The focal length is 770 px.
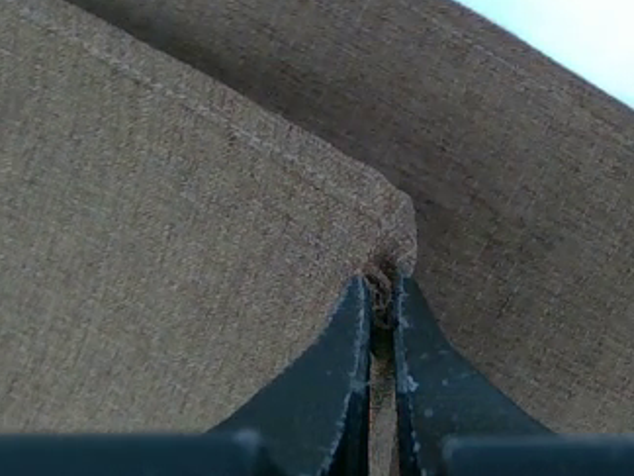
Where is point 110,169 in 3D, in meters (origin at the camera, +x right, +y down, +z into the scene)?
(-0.055, -0.019, 0.212)

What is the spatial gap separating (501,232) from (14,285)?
0.442 ft

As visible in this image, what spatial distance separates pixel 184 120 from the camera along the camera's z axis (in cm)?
20.7

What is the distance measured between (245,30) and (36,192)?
0.072m

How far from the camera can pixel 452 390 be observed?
0.090 m

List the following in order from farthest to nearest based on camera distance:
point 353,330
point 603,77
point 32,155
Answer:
1. point 32,155
2. point 603,77
3. point 353,330

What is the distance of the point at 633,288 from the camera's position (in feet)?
0.661

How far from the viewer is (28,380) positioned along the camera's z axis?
0.225 m

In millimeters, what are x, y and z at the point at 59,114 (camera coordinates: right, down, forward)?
(-69, -33, 211)

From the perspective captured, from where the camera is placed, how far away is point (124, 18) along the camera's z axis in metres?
0.206

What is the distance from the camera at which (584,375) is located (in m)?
0.207

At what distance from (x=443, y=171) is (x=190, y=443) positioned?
0.174 metres

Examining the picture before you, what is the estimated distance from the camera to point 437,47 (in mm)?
198

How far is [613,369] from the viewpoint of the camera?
0.205 meters

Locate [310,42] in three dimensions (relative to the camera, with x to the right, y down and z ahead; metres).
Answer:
(-0.002, -0.052, 0.202)

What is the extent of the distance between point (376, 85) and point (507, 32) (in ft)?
0.122

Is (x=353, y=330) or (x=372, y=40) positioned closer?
(x=353, y=330)

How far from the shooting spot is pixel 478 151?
20.1cm

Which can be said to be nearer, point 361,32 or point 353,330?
point 353,330

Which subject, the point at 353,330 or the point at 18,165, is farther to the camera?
the point at 18,165

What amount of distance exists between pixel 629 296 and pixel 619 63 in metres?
0.063

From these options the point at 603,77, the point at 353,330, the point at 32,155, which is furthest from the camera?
the point at 32,155
